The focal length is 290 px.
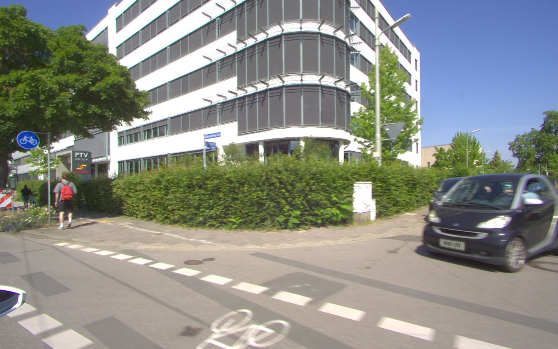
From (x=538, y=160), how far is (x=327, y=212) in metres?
89.8

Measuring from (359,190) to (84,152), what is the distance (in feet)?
123

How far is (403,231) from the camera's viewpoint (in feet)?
27.6

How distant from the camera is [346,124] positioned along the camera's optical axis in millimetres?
18793

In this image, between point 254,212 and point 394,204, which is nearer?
point 254,212

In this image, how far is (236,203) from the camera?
8.77 metres

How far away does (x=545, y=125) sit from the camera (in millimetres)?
68359

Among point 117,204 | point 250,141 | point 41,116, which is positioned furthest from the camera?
point 250,141

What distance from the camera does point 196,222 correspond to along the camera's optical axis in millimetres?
9312

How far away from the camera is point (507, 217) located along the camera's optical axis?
4512 mm

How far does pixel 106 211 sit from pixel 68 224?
4.93 meters

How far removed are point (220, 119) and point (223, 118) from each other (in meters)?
0.56

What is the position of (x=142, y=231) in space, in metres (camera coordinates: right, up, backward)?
(-4.28, -1.70, -8.94)

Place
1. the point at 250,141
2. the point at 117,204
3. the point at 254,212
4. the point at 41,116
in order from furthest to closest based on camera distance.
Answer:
1. the point at 250,141
2. the point at 117,204
3. the point at 41,116
4. the point at 254,212

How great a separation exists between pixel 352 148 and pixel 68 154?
119 ft

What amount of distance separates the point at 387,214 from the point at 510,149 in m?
80.7

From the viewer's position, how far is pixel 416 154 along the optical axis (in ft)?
142

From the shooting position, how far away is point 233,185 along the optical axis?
8.69 meters

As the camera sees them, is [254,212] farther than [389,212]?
No

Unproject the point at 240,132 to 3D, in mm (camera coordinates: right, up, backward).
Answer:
(-2695, 2774, -19904)

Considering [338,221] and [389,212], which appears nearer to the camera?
[338,221]

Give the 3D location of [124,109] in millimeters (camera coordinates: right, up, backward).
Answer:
(-7167, 2878, -13349)

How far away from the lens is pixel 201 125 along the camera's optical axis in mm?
22740
